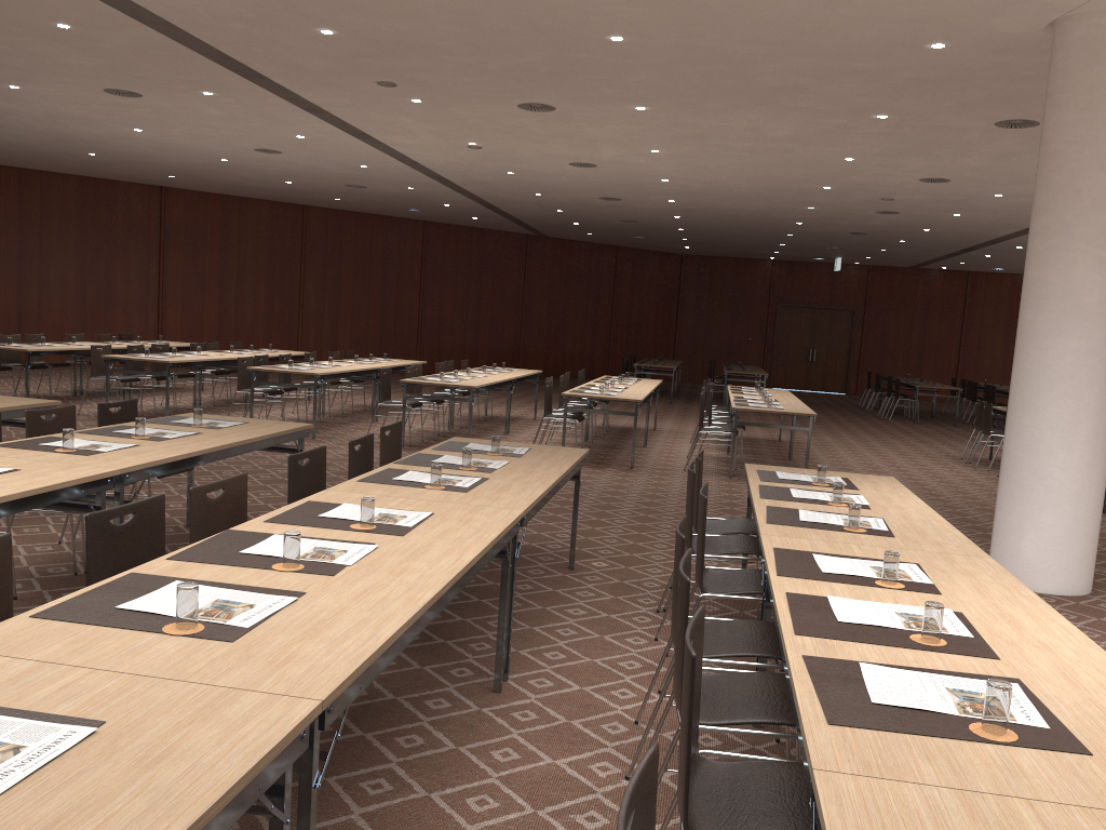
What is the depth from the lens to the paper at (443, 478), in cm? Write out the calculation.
Opposite edges: (399, 475), (475, 483)
Real span parallel to the image plane ≈ 39.7 cm
Span in pixels = √((475 - 399)² + (483 - 475)²) = 76 px
Focal length ≈ 960 px
Depth = focal length × real span / span in pixels = 960 × 39.7 / 76 = 501.5 cm
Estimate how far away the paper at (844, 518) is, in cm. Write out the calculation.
Opposite edges: (799, 515), (886, 525)
Real span parallel to the image plane ≈ 42.4 cm
Span in pixels = √((886 - 799)² + (525 - 515)²) = 88 px
Depth = focal length × real span / span in pixels = 960 × 42.4 / 88 = 462.5 cm
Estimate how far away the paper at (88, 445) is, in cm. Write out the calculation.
Opposite edges: (40, 445), (136, 445)
Real span parallel to the image plane ≈ 52.4 cm
Span in pixels = 136 - 40 = 96 px
Depth = focal length × real span / span in pixels = 960 × 52.4 / 96 = 524.0 cm
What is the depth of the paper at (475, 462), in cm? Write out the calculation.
Opposite edges: (437, 458), (504, 465)
Real span parallel to the image plane ≈ 39.8 cm
Span in pixels = √((504 - 437)² + (465 - 458)²) = 67 px
Depth = focal length × real span / span in pixels = 960 × 39.8 / 67 = 570.3 cm
